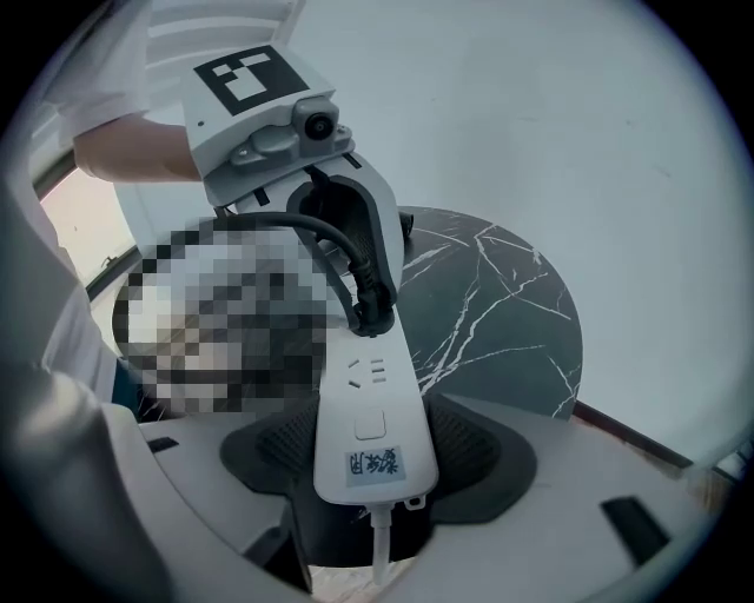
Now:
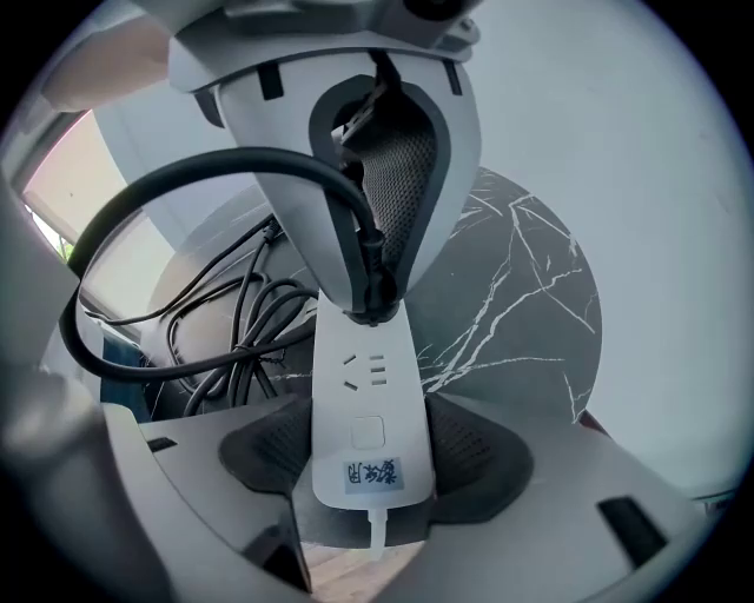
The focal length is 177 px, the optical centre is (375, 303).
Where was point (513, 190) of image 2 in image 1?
[477, 224]
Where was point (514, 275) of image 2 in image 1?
[484, 288]
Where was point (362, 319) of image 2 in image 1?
[362, 332]
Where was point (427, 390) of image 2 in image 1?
[422, 387]
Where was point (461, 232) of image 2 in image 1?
[433, 264]
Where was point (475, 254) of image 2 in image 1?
[448, 279]
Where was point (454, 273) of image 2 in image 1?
[432, 295]
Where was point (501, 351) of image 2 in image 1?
[483, 348]
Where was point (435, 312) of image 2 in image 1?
[420, 326]
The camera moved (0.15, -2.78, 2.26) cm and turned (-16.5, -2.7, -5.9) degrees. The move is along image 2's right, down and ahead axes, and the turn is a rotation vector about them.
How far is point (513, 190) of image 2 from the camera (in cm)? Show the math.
Same point in image 1: (477, 224)
Lens distortion: too large to triangulate
Depth ≈ 26.8 cm
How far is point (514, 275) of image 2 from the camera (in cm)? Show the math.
Same point in image 1: (484, 288)
Lens distortion: too large to triangulate
Depth ≈ 15.1 cm
